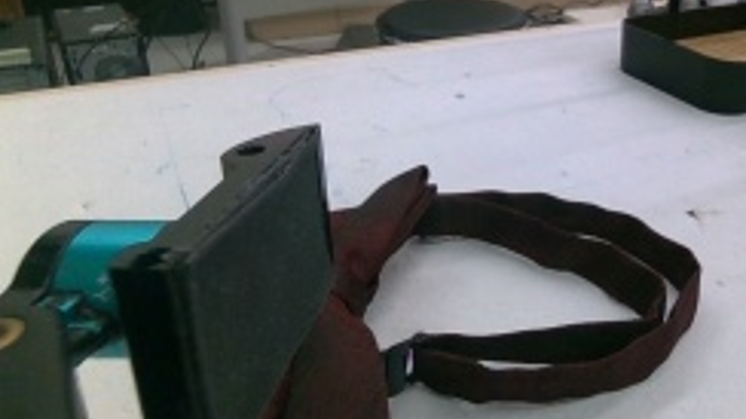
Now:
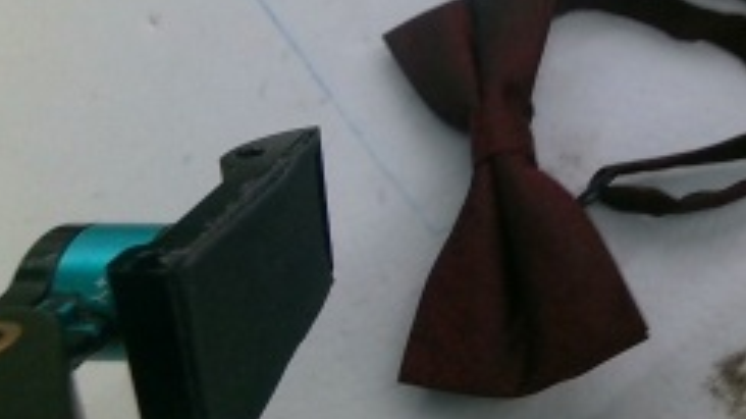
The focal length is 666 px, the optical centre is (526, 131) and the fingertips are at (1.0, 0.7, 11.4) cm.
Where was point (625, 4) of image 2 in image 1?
[500, 231]
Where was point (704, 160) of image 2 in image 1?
[535, 352]
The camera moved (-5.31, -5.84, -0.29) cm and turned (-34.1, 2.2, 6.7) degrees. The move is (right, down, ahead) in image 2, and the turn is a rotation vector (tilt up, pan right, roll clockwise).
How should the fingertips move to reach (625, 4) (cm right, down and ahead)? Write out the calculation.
In image 1: (500, 231)
Lens distortion: small
With the camera's turn undone = (500, 231) rotated by (34.1, -2.2, -6.7) degrees = (458, -182)
Disparity in y = -182 - 4 = -186 px
Pixels from centre = -182 - 131 = -313 px
Depth = (focal length · move down - pixels from centre · move ahead) / disparity = (666 · (-5.84) - (-313) · (-0.29)) / (-186) = (-3889.44 - 90.77) / (-186) = -3980.21 / (-186) = 21.4 cm
Right of the camera = (x - centre x) · depth / focal length = (625 - 526) · 21.4 / 666 = 3.2 cm
Down from the camera = (y - centre y) · depth / focal length = (4 - 131) · 21.4 / 666 = -4.1 cm
From the fingertips = (right, down, depth) - fingertips = (3.2, -4.1, 21.4) - (1.0, 0.7, 11.4) = (2.2, -4.8, 10.0) cm
Between the fingers? no
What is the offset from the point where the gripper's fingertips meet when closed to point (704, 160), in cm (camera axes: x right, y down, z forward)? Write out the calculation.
In image 1: (535, 352)
Lens distortion: small
With the camera's turn undone = (535, 352) rotated by (34.1, -2.2, -6.7) degrees = (510, -57)
Disparity in y = -57 - 160 = -217 px
Pixels from centre = -57 - 131 = -188 px
Depth = (focal length · move down - pixels from centre · move ahead) / disparity = (666 · (-5.84) - (-188) · (-0.29)) / (-217) = (-3889.44 - 54.52) / (-217) = -3943.96 / (-217) = 18.2 cm
Right of the camera = (x - centre x) · depth / focal length = (704 - 526) · 18.2 / 666 = 4.9 cm
Down from the camera = (y - centre y) · depth / focal length = (160 - 131) · 18.2 / 666 = 0.8 cm
From the fingertips = (right, down, depth) - fingertips = (4.9, 0.8, 18.2) - (1.0, 0.7, 11.4) = (3.9, 0.1, 6.8) cm
Between the fingers? no
